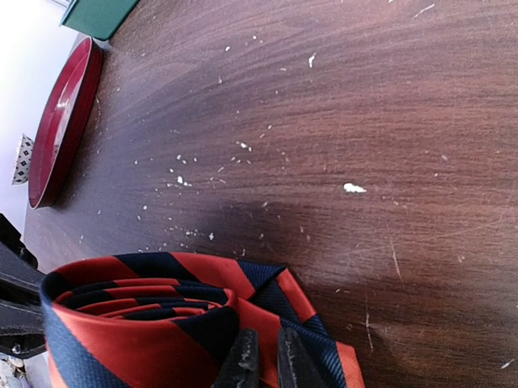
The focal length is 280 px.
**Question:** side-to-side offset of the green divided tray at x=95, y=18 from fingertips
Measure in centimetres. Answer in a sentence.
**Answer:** To be in line with the green divided tray at x=95, y=18, the fingertips should slide 23.7cm left.

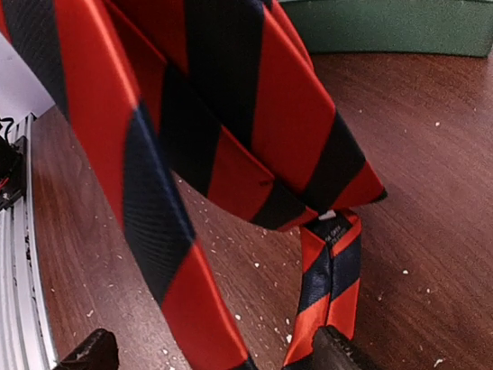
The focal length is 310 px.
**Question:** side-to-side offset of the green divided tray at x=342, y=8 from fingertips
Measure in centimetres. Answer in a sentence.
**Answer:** To be in line with the green divided tray at x=342, y=8, the fingertips should slide 14.7cm right.

